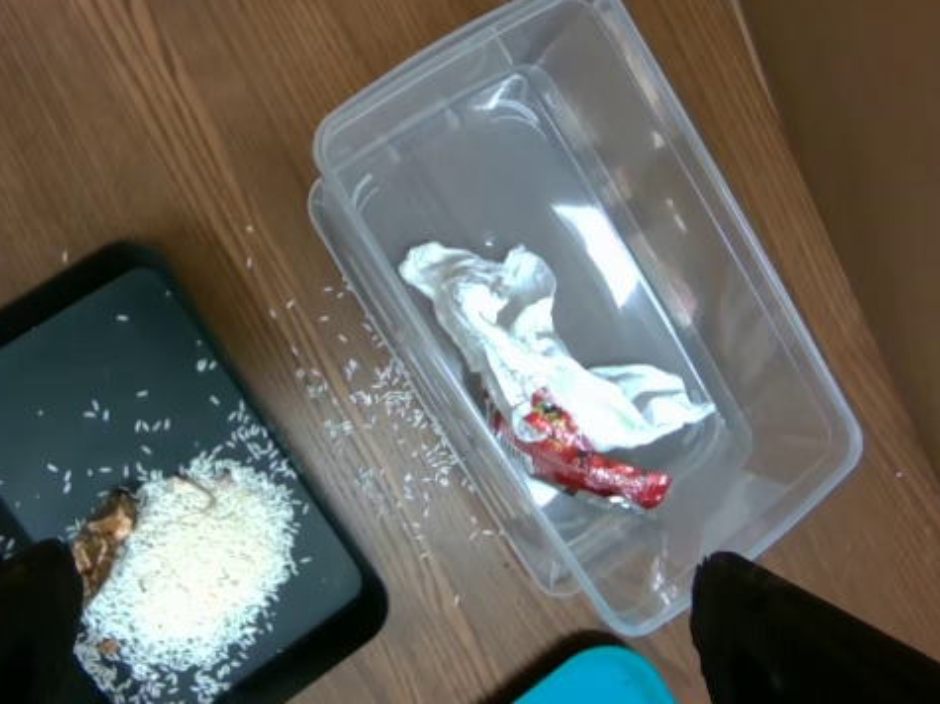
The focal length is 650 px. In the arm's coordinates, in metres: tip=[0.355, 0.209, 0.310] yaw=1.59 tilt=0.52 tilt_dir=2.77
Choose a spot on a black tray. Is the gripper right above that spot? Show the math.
Black tray: at (99, 339)
Where the gripper would land: (280, 411)
Offset right in the picture ≈ -0.107 m
Offset up in the picture ≈ 0.044 m
Picture right, in the arm's axes = (cos(yaw), sin(yaw)) = (cos(1.59), sin(1.59)) = (-0.019, 1.000)
Picture up, in the arm's axes = (-sin(yaw), cos(yaw)) = (-1.000, -0.019)
Move = offset right × picture right + offset up × picture up = -0.107 × (-0.019, 1.000) + 0.044 × (-1.000, -0.019) = (-0.042, -0.108) m
New position = tip + move = (0.355, 0.209) + (-0.042, -0.108) = (0.313, 0.101) m
Length of the move = √((-0.042)² + (-0.108)²) = 0.116 m
Lined up (within 0.02 m)? 0.116 ≥ 0.02, so no
